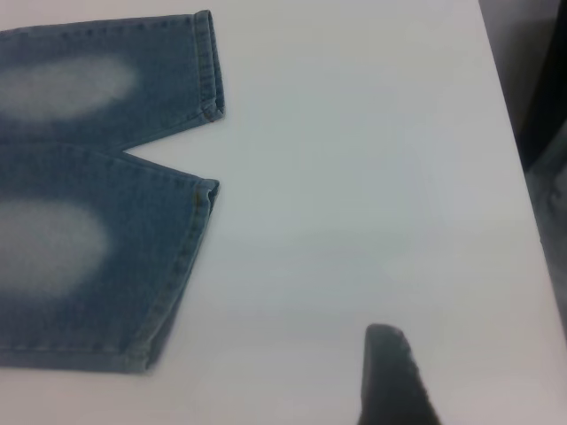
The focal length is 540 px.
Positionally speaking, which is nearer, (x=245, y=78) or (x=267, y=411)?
(x=267, y=411)

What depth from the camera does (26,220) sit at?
0.514 meters

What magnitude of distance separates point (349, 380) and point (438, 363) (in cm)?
6.6

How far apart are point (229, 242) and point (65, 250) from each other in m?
0.150

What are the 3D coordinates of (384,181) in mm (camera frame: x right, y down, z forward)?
(98, -33, 494)

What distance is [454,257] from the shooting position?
44.6 centimetres

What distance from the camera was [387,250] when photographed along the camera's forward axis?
457 mm

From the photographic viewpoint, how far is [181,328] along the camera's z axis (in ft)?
1.434

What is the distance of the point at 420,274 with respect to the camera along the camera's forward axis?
0.441 meters

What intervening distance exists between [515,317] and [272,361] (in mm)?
188

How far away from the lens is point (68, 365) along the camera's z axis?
0.425m

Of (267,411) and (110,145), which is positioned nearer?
(267,411)

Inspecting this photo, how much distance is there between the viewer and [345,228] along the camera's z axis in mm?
473

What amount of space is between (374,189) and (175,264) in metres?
0.190

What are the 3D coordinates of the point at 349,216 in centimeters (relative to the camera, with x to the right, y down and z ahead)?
(6.3, -0.1, 48.0)

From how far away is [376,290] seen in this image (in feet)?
1.439

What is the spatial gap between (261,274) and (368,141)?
171 millimetres

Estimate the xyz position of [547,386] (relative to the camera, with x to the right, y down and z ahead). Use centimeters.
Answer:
(19.1, 12.0, 38.5)

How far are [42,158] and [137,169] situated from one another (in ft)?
0.334

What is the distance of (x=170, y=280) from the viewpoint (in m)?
0.461
